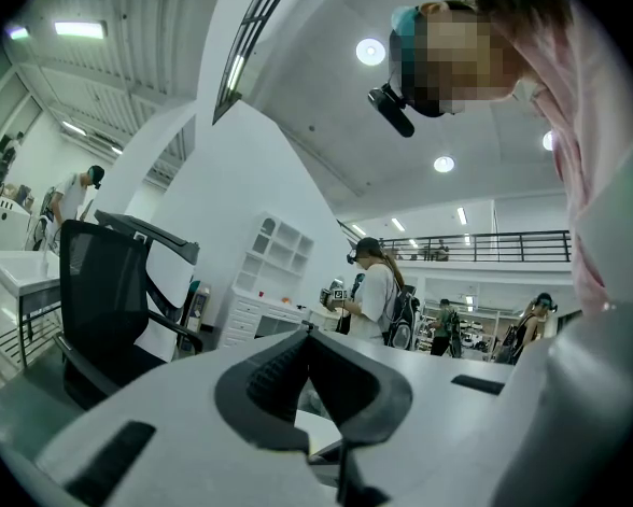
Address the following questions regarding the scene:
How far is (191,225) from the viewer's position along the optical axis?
1.732 meters

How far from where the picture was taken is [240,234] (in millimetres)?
2126

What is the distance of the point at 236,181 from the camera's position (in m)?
2.070

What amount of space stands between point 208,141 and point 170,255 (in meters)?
2.138

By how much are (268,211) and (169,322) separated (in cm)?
204.1

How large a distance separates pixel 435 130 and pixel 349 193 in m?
4.029

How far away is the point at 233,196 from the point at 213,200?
28.0cm

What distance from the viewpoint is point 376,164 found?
16.981 feet

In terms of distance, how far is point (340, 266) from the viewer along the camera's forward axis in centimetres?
333.0

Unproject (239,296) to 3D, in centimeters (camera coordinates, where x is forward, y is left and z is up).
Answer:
(162.7, 83.6, -47.6)

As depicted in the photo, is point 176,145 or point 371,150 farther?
point 371,150

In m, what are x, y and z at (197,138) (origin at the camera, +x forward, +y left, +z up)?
(1.553, 1.558, 1.545)

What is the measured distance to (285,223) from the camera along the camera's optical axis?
2.345m

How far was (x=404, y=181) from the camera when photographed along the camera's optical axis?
5365 mm

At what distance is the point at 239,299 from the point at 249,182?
66.34 inches

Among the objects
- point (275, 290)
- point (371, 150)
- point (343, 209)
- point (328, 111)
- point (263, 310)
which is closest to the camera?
point (263, 310)

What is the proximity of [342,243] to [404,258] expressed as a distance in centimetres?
330.4

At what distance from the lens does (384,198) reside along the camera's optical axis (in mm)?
6047

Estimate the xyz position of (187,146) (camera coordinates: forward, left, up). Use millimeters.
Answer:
(1666, 1826, 1546)

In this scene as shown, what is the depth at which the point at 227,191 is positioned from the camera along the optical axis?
2005mm

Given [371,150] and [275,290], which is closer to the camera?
[275,290]

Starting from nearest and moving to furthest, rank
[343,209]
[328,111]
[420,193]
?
[328,111]
[420,193]
[343,209]

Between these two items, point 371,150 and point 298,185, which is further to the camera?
point 371,150
